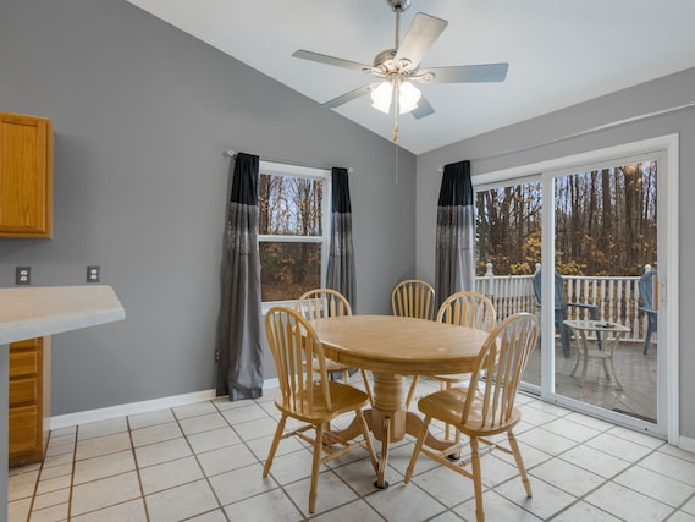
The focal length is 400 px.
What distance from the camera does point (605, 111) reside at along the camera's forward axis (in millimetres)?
2866

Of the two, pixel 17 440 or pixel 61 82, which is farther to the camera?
pixel 61 82

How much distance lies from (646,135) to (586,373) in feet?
6.18

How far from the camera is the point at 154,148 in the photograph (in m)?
3.22

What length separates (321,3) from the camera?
2.63m

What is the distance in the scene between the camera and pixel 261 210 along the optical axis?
3.83 metres

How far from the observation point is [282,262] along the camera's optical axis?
3923 millimetres

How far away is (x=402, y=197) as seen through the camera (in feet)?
15.0

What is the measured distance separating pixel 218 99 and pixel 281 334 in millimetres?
2432

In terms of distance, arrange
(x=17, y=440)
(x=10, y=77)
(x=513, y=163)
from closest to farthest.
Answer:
(x=17, y=440)
(x=10, y=77)
(x=513, y=163)

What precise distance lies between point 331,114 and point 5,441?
3750mm

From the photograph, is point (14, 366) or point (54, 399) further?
point (54, 399)

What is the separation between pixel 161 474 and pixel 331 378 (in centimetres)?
165

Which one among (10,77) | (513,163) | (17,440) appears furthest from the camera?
(513,163)

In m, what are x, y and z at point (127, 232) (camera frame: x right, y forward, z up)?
(-1.71, 3.12, 0.22)

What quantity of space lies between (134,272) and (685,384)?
3.99 metres

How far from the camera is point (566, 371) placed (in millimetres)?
3326

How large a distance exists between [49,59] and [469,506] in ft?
12.9

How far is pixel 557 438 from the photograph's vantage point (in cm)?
268

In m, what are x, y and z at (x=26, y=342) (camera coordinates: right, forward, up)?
(-1.88, 2.38, -0.48)

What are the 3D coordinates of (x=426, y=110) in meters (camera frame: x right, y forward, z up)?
(0.51, 2.52, 0.96)

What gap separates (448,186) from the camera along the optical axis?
13.2ft

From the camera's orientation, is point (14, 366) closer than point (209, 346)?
Yes
